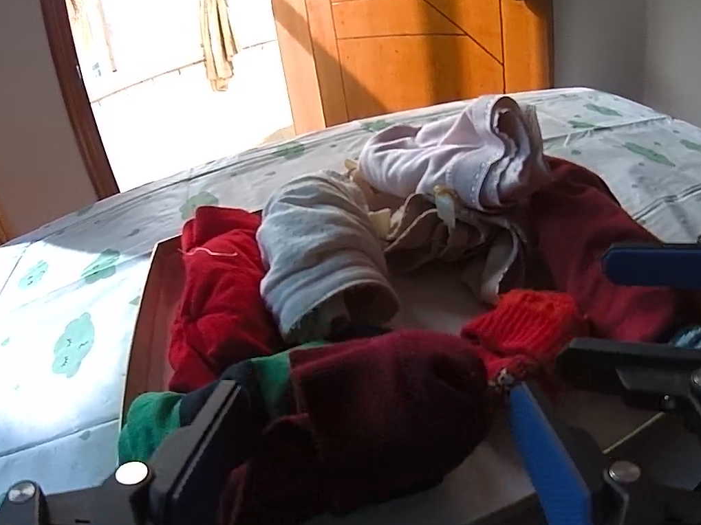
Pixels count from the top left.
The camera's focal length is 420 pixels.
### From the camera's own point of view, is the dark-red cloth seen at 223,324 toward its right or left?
left

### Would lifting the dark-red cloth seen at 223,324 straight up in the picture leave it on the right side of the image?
no

